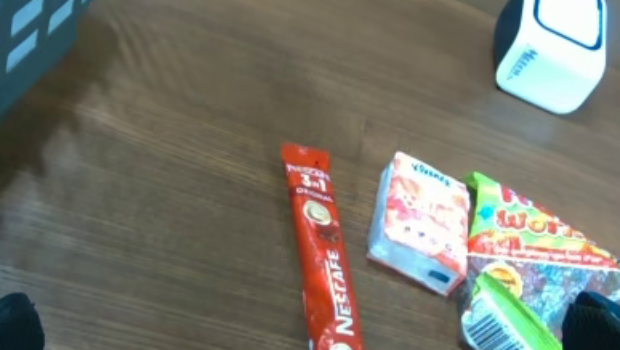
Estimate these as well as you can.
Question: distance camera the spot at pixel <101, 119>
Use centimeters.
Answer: The camera is 30.3 cm from the spot at pixel <101, 119>.

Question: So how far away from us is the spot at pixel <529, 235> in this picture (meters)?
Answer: Looks like 0.316 m.

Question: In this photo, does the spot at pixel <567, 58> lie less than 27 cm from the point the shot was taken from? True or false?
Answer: false

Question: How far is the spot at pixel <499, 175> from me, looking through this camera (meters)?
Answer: About 0.403 m from the camera.

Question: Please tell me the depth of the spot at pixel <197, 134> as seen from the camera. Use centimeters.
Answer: Around 32.2 cm.

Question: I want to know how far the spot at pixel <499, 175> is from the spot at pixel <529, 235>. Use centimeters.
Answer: I'd say 9.5 cm.

